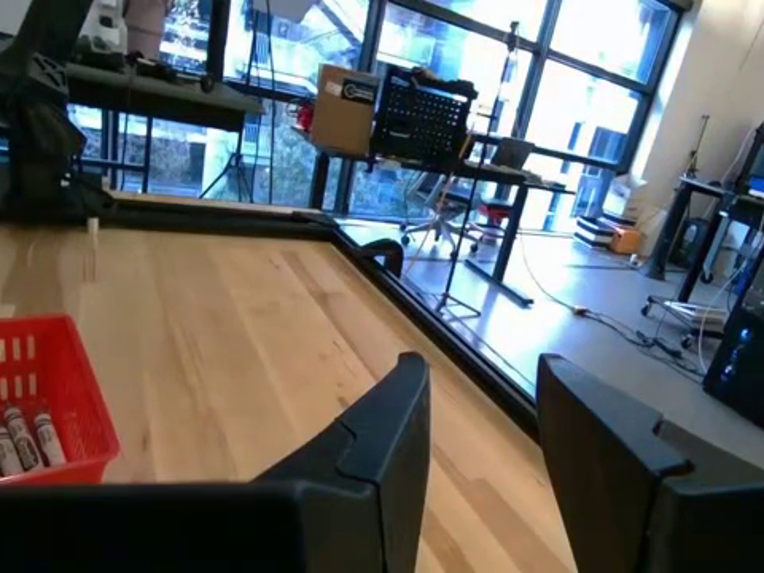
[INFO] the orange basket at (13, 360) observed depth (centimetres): 32.2
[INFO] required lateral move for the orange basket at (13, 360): left
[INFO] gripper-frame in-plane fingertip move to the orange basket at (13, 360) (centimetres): left 28.3, then down 10.0
